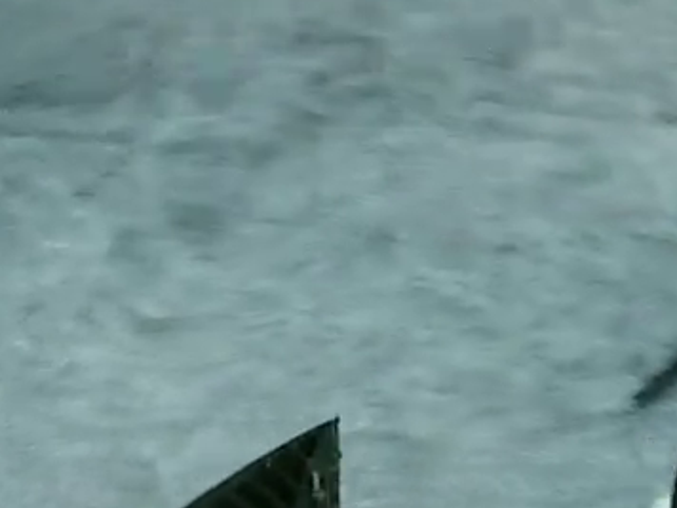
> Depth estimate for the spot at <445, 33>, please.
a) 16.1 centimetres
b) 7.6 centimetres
a) 16.1 centimetres
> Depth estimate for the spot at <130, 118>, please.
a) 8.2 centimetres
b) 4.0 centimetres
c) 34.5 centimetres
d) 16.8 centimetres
d) 16.8 centimetres
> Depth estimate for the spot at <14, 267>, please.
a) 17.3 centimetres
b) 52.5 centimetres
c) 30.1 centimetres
a) 17.3 centimetres
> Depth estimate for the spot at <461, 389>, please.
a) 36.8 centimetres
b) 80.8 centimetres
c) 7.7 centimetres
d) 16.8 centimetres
d) 16.8 centimetres
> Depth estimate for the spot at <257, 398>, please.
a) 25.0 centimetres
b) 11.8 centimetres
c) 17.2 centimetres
c) 17.2 centimetres
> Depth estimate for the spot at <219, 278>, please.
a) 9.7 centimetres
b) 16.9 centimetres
b) 16.9 centimetres
